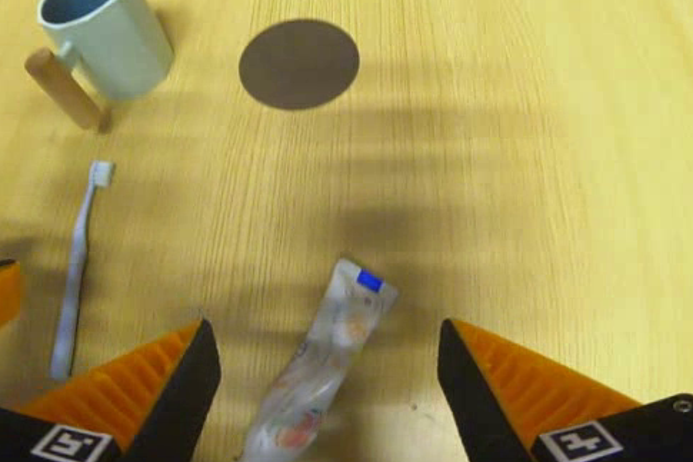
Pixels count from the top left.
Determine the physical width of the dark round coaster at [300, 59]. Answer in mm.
Looks like 78 mm.
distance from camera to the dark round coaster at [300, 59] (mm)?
Roughly 301 mm.
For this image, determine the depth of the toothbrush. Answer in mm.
273 mm, roughly.
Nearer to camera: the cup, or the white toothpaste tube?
The white toothpaste tube is closer to the camera.
